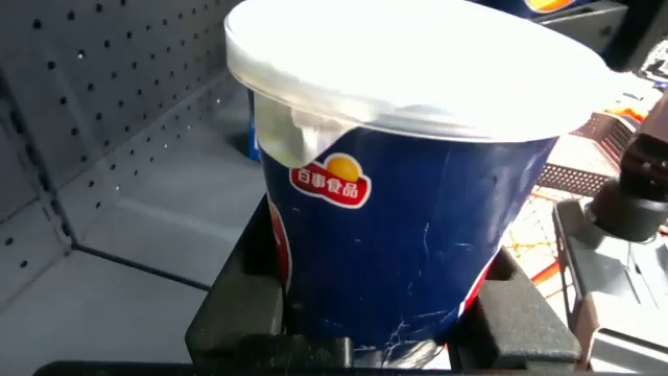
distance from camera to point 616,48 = 23.9 cm
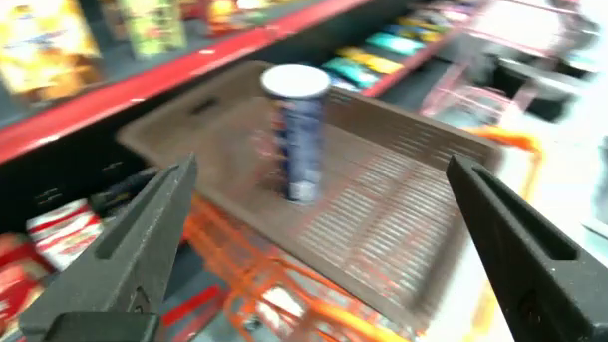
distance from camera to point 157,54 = 56.8 cm
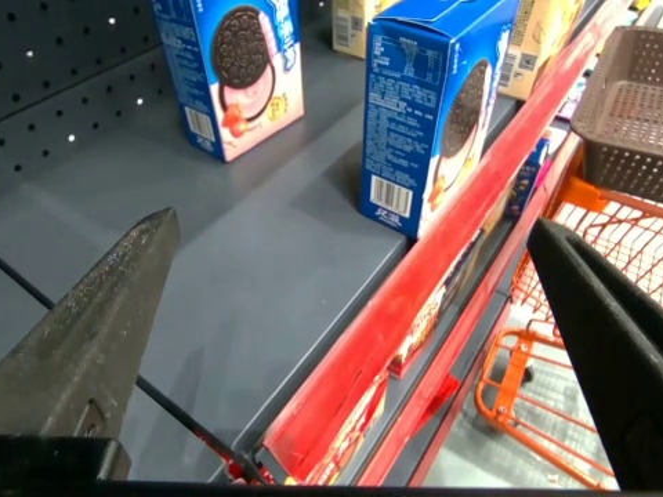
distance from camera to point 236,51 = 31.9 cm
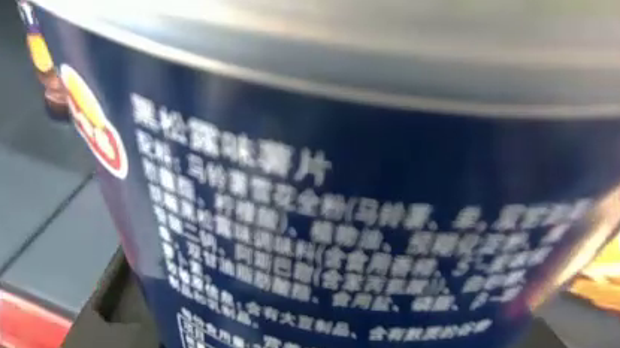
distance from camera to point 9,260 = 34.1 cm
